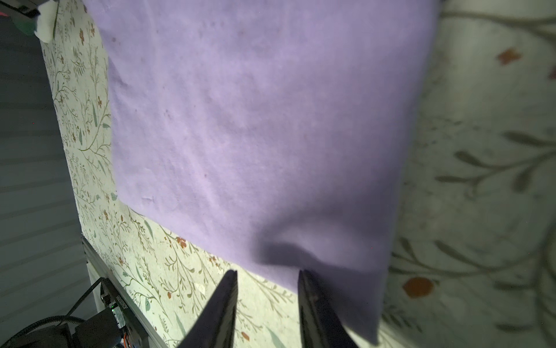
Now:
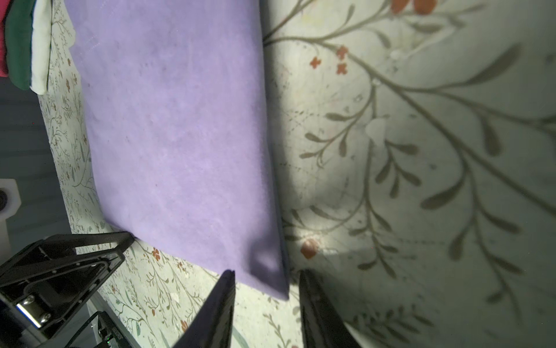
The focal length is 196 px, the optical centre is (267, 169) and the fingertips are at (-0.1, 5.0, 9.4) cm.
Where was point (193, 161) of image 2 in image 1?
[270, 157]
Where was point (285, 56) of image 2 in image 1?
[449, 40]
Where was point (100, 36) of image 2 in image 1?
out of view
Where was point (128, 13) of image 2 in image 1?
out of view
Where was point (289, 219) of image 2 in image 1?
[393, 248]
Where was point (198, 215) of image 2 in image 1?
[266, 219]
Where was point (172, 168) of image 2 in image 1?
[235, 160]
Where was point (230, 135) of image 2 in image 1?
[343, 135]
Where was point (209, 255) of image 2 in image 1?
[276, 265]
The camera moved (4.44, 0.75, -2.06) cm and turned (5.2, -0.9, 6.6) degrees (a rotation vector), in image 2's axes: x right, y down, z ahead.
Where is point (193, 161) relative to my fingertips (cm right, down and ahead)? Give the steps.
Match in image 1: (270, 157)
Lens distortion: small
With the camera's turn undone = (270, 157) rotated by (-5.2, 0.9, -6.6) degrees = (273, 174)
Disparity in x = 273 - 193 = 80 px
Pixels from centre = 273 - 267 = 6 px
Depth = (focal length × move right - pixels from centre × move ahead) / disparity = (196 × 4.44 - 6 × (-2.06)) / 80 = (870.24 - (-12.36)) / 80 = 882.6 / 80 = 11.0 cm
Right of the camera = (x - centre x) × depth / focal length = (193 - 267) × 11.0 / 196 = -4.2 cm
Down from the camera = (y - centre y) × depth / focal length = (161 - 169) × 11.0 / 196 = -0.4 cm
From the fingertips = (right, down, depth) - fingertips = (-4.2, -0.4, 11.0) - (-0.1, 5.0, 9.4) = (-4.1, -5.4, 1.6) cm
Between the fingers? no
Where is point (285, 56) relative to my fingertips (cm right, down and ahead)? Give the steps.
Match in image 1: (449, 40)
Lens distortion: small
With the camera's turn undone = (449, 40) rotated by (-5.2, 0.9, -6.6) degrees = (430, 44)
Disparity in x = 430 - 285 = 145 px
Pixels from centre = 430 - 267 = 163 px
Depth = (focal length × move right - pixels from centre × move ahead) / disparity = (196 × 4.44 - 163 × (-2.06)) / 145 = (870.24 - (-335.78)) / 145 = 1206.02 / 145 = 8.3 cm
Right of the camera ≈ 0.7 cm
Down from the camera ≈ -4.5 cm
From the fingertips = (right, down, depth) - fingertips = (0.7, -4.5, 8.3) - (-0.1, 5.0, 9.4) = (0.8, -9.5, -1.1) cm
Between the fingers? no
